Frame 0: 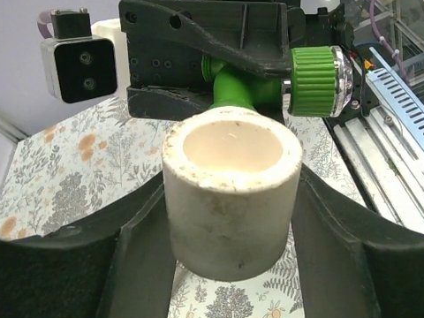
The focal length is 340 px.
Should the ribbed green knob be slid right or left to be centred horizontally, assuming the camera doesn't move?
Left
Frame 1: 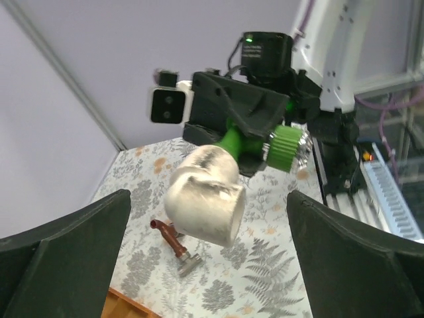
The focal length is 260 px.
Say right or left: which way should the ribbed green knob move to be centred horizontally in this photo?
Left
